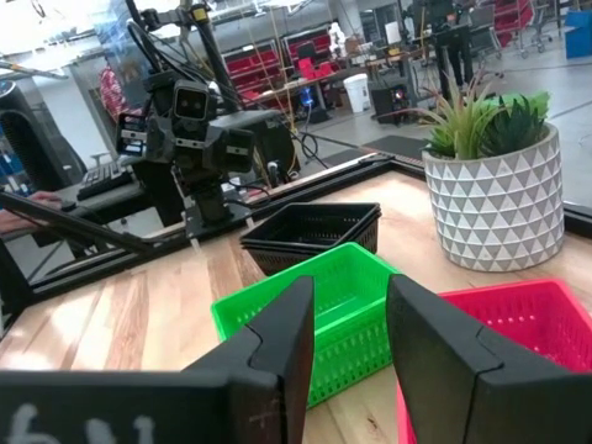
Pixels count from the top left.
Q: What is the depth value of the spot at pixel 416,62, in cm?
A: 460.0 cm.
Q: What's the straight distance from the spot at pixel 395,223 over to the spot at pixel 267,269, in cm?
A: 21.4 cm.
Q: How far away does the spot at pixel 429,244 sit from the point where this was shot, in cm?
A: 52.4 cm.
Q: From this vantage point, how far off is the spot at pixel 395,223, in cm?
A: 61.8 cm.
Q: Find the depth of the spot at pixel 267,269. Report lengths in cm.
A: 56.3 cm.
Q: Between the spot at pixel 258,342 and the spot at pixel 551,181, what's closest to the camera?
A: The spot at pixel 258,342.
Q: Kindly provide the distance between the spot at pixel 258,342 and the spot at pixel 429,244. Report lengths in cm.
A: 49.3 cm.
Q: What's the z-distance of the spot at pixel 204,422 from the camera, in cm?
A: 3.4 cm.
